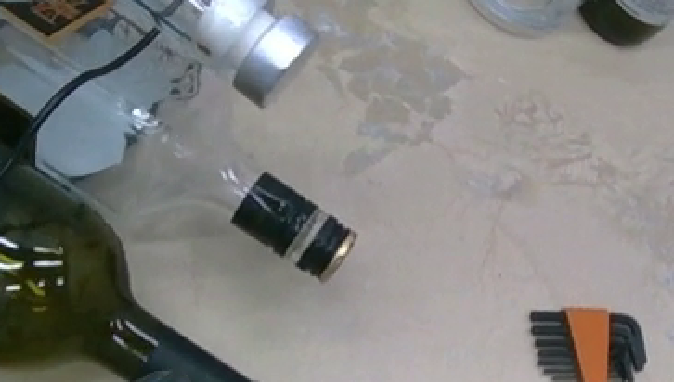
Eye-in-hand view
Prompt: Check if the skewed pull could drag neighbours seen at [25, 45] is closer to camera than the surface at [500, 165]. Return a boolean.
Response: true

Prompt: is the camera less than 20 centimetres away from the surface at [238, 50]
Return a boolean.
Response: false

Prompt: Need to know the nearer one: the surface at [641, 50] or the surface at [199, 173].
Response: the surface at [199, 173]

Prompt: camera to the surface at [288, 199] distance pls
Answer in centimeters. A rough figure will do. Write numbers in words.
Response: thirty-seven centimetres

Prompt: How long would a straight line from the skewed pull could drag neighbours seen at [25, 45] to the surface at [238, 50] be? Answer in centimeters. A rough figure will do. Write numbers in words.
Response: eleven centimetres

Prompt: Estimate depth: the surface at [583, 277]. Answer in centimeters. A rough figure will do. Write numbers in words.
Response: forty-nine centimetres

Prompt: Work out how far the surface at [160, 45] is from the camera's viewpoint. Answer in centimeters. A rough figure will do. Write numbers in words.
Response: thirty-eight centimetres

